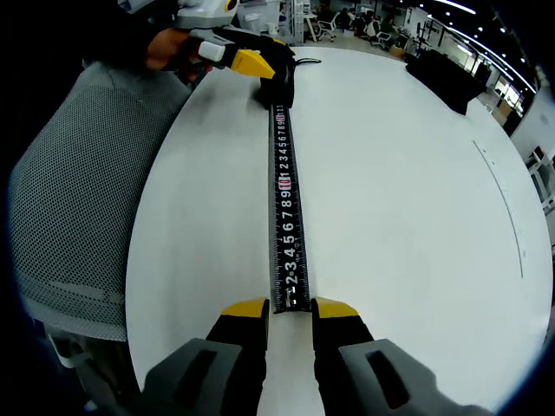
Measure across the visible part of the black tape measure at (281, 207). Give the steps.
Physical size ≈ 2.3 cm
Edges: (270, 208), (300, 206)
Size in pixels = √((300 − 270)² + (208 − 206)²) = 30 px
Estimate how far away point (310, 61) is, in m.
0.316
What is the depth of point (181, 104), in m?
0.272
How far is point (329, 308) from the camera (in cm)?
8.8
